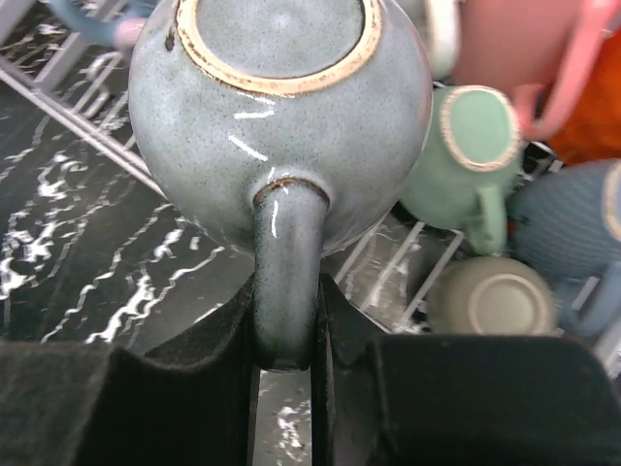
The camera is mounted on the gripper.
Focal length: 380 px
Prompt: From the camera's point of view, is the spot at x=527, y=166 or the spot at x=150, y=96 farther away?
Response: the spot at x=527, y=166

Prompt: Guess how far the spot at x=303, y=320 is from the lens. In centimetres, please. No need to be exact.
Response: 10cm

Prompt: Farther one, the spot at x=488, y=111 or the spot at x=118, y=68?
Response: the spot at x=118, y=68

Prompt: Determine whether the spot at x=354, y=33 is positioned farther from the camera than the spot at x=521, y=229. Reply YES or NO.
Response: NO

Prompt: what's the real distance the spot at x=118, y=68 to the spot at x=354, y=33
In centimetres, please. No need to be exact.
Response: 32cm

